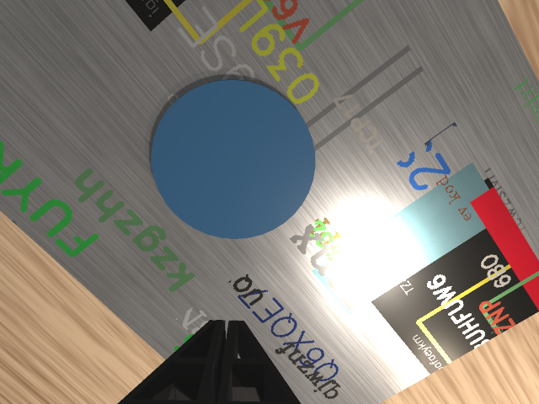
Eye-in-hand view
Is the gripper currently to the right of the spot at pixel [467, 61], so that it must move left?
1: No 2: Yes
1
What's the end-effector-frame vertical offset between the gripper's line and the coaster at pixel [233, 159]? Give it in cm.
Up by 0.3 centimetres
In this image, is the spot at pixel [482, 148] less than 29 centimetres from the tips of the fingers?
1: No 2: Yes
2
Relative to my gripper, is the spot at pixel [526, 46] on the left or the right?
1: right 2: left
1
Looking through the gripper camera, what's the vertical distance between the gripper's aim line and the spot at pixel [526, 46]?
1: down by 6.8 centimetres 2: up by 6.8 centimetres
2
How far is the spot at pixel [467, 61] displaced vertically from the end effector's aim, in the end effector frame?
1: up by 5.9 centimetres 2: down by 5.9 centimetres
1
